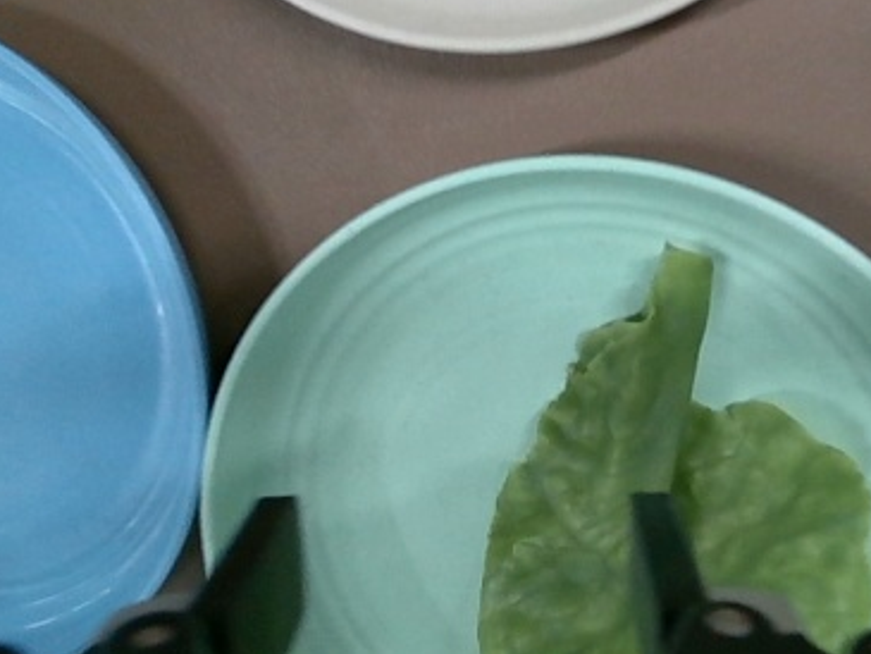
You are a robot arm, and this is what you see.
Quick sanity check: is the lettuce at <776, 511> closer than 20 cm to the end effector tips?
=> Yes
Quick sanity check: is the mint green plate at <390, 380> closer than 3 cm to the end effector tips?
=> No
